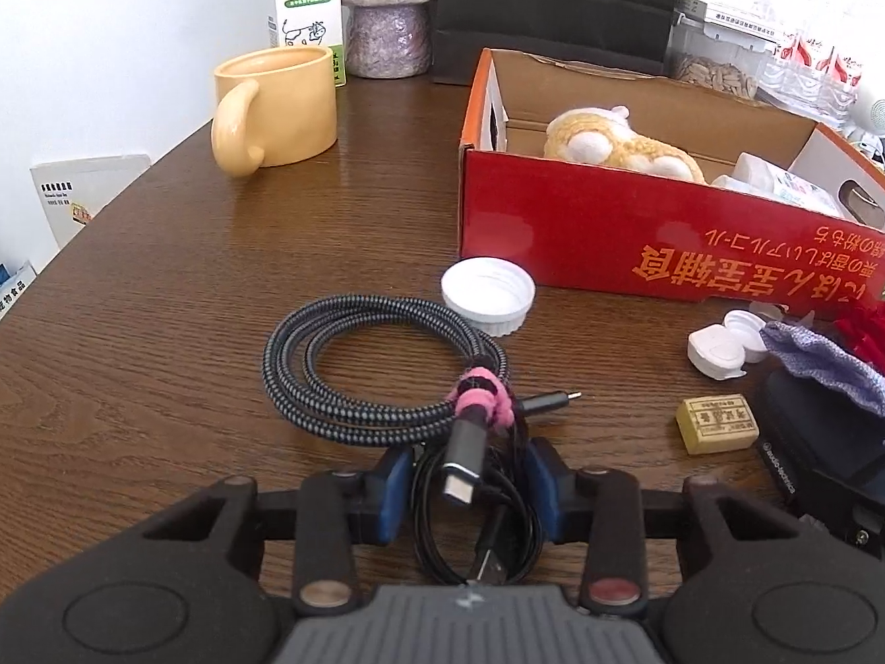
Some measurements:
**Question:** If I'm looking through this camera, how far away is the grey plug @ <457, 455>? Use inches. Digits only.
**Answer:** 4.7

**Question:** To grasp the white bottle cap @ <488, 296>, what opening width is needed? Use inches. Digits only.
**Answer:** 1.7

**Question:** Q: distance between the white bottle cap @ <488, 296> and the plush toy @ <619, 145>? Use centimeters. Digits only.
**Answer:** 13.5

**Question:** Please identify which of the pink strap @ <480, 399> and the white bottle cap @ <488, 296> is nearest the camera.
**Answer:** pink strap

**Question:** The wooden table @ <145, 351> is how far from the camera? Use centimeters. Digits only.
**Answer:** 19.8

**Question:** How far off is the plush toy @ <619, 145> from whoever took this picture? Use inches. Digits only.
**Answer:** 10.5

